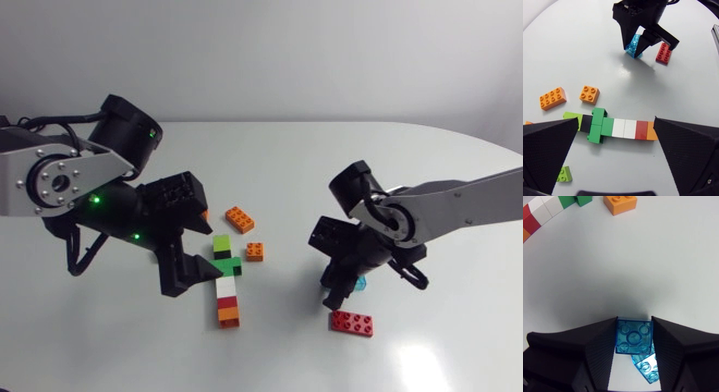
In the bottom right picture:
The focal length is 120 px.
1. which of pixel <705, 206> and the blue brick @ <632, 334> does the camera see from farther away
pixel <705, 206>
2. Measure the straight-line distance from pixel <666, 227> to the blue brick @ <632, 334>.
about 13.0 centimeters
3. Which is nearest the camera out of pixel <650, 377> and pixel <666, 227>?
pixel <650, 377>
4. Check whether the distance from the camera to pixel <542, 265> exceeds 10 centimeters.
yes
